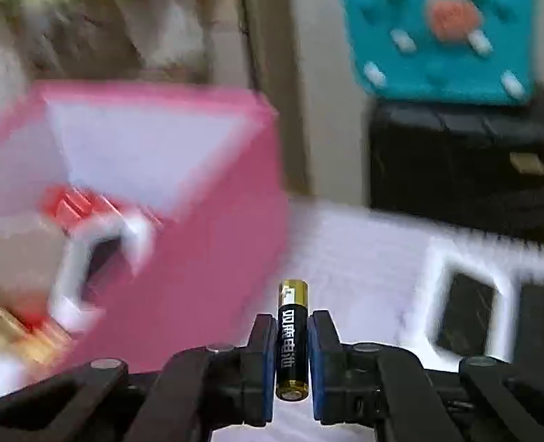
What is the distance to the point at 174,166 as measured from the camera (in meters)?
0.367

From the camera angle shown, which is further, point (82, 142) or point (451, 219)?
point (451, 219)

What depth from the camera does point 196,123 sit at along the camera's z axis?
338 millimetres

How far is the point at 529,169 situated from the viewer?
75.6cm

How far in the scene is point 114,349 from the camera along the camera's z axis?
7.87 inches

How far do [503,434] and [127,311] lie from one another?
165 millimetres

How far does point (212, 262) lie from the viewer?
266mm

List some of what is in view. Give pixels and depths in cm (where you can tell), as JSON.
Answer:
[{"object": "white tray", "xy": [467, 309], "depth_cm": 27.3}, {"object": "teal bag", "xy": [443, 33], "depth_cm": 71.3}, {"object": "black suitcase", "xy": [471, 159], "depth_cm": 78.8}, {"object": "black-and-gold battery", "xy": [290, 334]}, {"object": "pink box", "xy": [191, 215], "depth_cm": 23.8}]

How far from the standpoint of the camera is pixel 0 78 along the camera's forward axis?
3.040 feet

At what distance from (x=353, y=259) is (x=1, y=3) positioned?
876mm

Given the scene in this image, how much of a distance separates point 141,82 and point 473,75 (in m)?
0.779

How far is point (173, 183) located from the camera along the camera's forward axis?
1.232ft

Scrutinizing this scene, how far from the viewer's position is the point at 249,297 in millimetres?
318

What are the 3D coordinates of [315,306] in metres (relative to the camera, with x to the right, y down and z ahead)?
(0.027, 0.053, 0.319)

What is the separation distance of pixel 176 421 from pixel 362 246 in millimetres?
297

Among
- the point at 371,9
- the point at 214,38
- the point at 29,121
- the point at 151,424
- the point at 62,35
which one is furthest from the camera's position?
the point at 62,35

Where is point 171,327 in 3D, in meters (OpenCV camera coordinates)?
(-0.047, 0.050, 0.239)

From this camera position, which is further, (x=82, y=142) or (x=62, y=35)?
(x=62, y=35)
